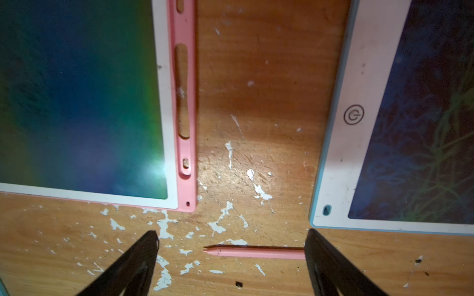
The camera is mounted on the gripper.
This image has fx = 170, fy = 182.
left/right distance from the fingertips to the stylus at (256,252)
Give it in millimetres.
Right 22 mm.
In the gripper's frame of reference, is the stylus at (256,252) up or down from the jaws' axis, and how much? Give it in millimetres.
Down 73 mm.
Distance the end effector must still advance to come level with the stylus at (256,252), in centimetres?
4.0 cm.
